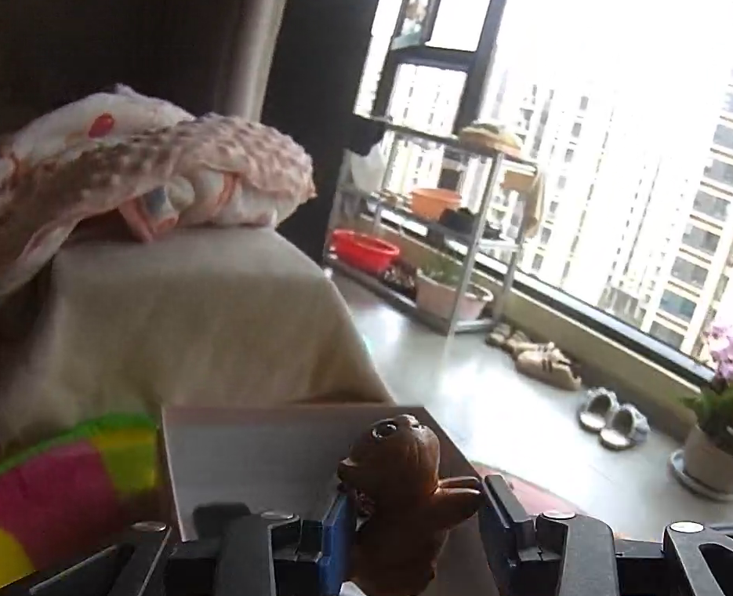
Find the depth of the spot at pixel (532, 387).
2.079 m
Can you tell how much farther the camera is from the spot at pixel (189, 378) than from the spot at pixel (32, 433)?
0.097 m
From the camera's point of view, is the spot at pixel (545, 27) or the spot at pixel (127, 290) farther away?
the spot at pixel (545, 27)
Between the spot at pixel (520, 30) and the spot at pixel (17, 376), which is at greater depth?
the spot at pixel (520, 30)
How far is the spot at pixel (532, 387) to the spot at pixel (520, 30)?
1.721 m
